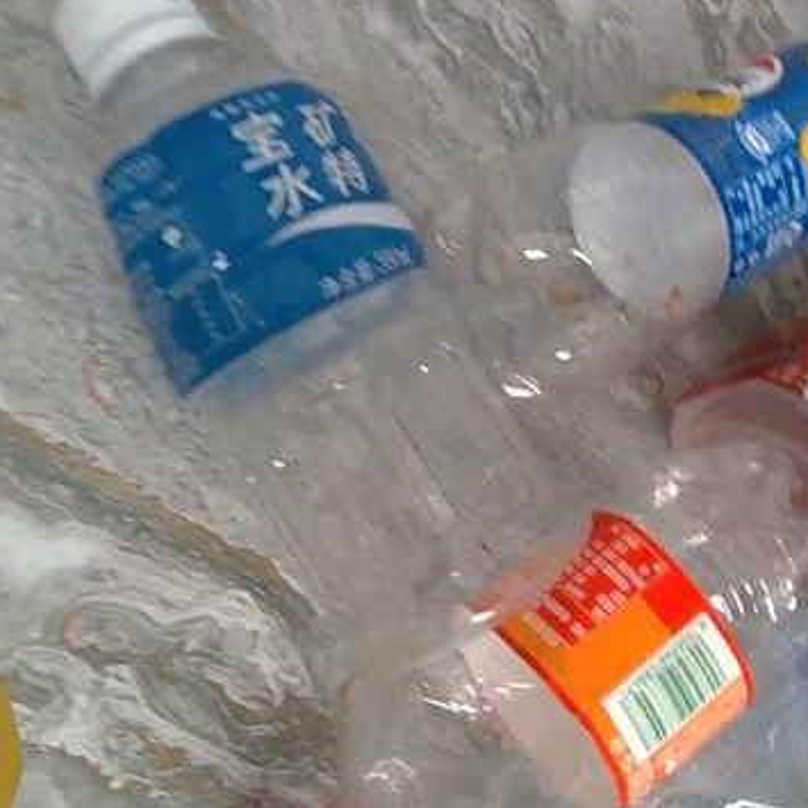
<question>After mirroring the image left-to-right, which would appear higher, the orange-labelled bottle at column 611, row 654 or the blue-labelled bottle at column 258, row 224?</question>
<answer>the blue-labelled bottle</answer>
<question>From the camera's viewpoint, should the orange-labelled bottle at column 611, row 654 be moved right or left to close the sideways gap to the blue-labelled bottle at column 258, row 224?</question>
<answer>left</answer>
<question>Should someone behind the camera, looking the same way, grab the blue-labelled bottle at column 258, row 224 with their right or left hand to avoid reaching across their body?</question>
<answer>left</answer>
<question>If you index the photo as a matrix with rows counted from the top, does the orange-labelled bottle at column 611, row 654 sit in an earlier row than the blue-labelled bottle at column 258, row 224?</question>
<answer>no</answer>
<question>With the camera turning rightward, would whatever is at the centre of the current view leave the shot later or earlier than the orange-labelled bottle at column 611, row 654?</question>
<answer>earlier</answer>
